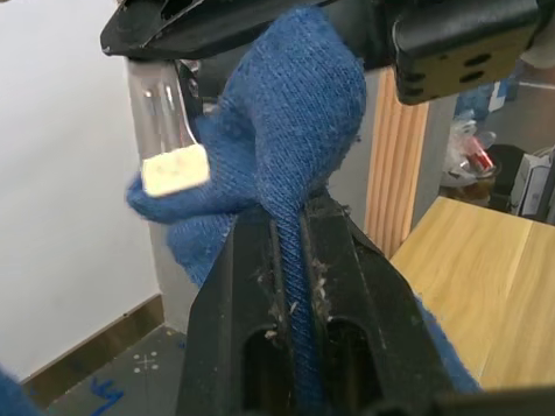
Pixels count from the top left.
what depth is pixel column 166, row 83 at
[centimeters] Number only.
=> 11.0
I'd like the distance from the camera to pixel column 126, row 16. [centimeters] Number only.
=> 11.1
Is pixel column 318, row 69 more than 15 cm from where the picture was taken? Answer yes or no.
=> no
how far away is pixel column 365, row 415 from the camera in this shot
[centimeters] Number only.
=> 5.2
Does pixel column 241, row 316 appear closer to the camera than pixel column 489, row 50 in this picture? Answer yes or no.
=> yes
